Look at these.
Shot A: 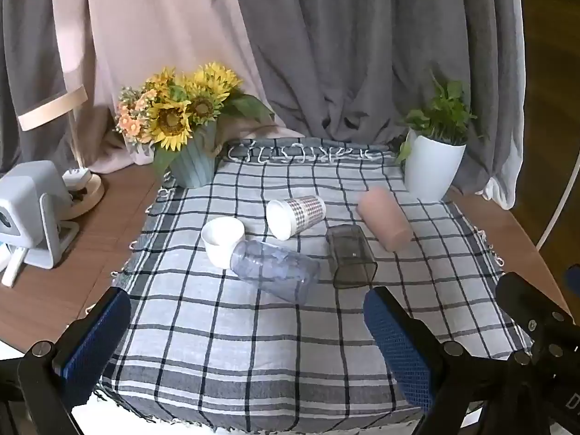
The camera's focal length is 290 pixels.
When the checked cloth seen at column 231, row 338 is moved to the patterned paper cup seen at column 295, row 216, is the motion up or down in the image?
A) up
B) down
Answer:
A
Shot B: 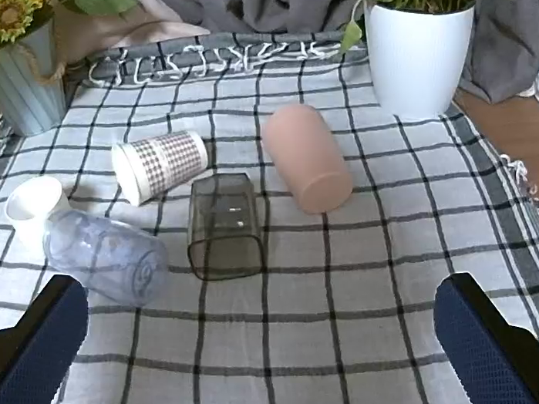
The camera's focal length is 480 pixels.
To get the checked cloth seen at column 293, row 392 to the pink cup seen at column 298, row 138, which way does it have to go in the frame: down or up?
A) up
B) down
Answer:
A
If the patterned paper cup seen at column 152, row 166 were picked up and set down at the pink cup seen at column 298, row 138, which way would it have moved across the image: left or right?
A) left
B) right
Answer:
B
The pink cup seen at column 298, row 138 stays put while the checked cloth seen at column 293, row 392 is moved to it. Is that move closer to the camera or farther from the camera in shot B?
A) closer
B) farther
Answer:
B
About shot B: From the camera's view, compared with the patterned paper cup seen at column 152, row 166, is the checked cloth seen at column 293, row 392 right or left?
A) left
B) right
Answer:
B
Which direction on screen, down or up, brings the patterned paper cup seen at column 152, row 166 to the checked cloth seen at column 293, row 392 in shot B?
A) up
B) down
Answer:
B
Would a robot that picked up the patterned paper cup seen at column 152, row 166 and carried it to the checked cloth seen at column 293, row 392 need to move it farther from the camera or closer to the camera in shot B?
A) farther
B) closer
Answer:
B
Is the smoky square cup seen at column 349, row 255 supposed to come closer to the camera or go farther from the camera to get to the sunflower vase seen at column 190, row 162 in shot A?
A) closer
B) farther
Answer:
B
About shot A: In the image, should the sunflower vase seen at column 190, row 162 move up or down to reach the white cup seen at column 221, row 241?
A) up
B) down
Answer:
B
